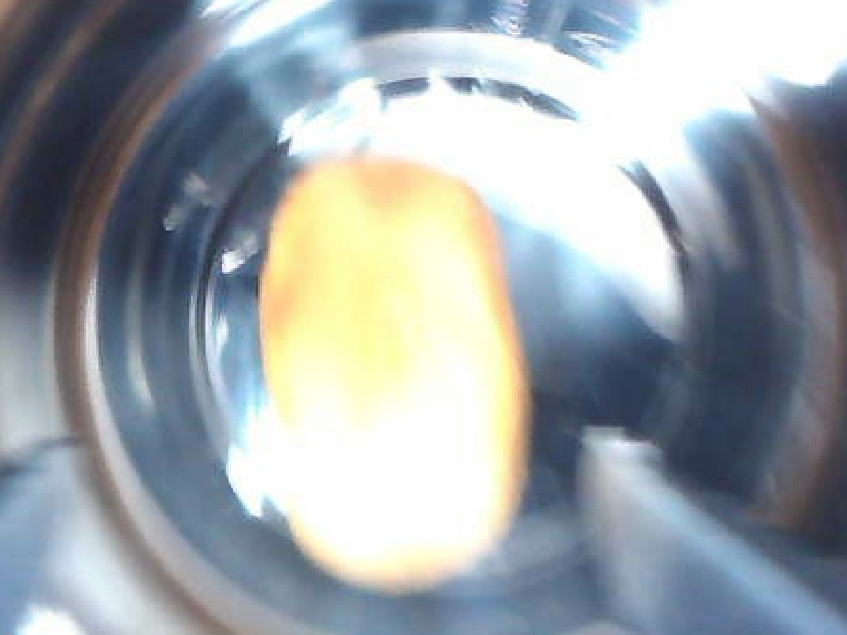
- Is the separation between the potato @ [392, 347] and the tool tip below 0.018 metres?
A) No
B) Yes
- A)
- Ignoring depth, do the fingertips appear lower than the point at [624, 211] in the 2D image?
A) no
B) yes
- B)
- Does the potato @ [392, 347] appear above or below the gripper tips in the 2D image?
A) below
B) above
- B)
